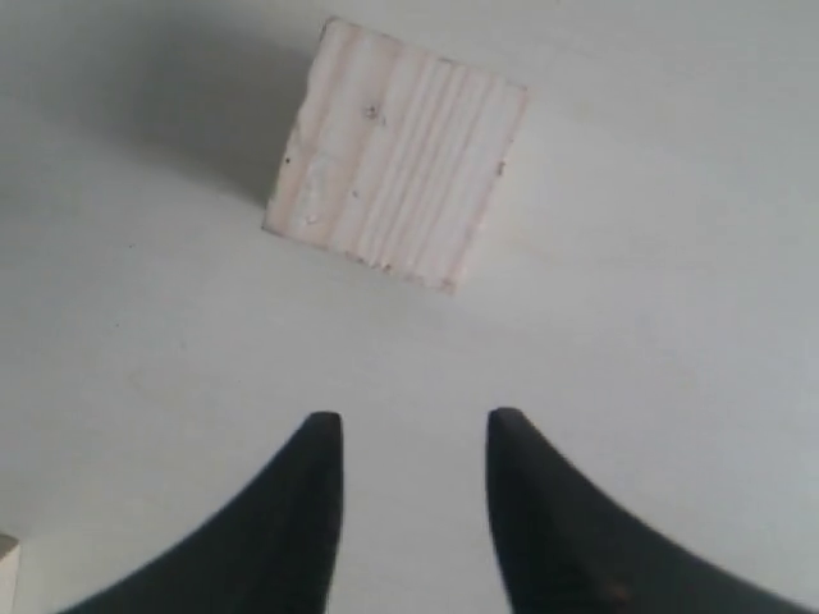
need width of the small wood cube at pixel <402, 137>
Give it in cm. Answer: ~4.6 cm
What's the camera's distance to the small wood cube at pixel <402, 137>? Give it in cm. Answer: ~14.1 cm
